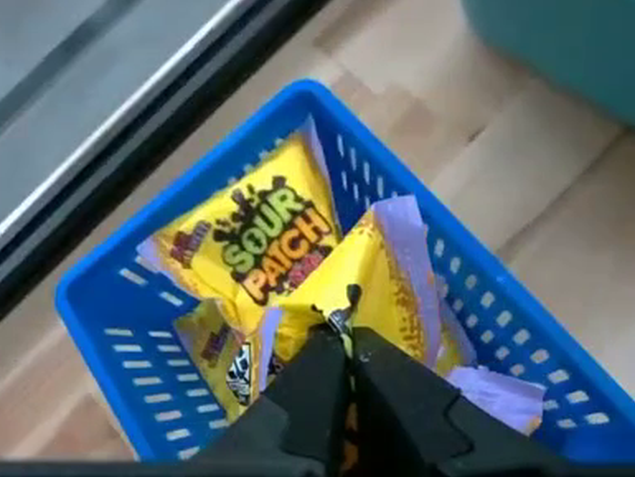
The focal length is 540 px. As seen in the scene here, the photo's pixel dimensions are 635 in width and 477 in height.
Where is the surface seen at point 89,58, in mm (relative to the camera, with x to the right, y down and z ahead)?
(-611, -482, 1419)

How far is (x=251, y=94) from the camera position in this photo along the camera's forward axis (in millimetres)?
247

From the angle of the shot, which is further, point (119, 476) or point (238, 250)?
point (238, 250)

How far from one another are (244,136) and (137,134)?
3.18 inches

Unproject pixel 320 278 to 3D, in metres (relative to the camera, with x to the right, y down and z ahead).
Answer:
(0.001, 0.008, 0.114)

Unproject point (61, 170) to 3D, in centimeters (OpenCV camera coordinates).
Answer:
(-12.0, -3.2, 24.6)

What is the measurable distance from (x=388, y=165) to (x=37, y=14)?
1.705 m

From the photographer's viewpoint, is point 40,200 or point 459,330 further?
point 40,200

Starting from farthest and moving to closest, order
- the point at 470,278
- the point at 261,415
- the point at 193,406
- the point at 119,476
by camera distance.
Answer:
the point at 193,406
the point at 470,278
the point at 261,415
the point at 119,476

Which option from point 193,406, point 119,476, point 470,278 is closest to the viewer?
point 119,476

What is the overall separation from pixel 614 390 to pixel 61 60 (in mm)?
1605

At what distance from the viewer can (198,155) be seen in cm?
24.3

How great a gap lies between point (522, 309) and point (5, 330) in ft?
0.727

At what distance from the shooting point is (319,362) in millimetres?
86

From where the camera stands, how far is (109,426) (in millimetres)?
215

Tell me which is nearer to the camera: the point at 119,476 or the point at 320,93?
the point at 119,476

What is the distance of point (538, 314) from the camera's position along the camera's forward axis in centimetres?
14.2

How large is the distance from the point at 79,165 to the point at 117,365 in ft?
0.361

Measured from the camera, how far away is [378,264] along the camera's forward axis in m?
0.121

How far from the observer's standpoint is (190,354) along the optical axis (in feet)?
0.686

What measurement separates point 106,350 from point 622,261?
18.0cm

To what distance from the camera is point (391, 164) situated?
0.160 m

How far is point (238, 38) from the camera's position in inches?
9.29
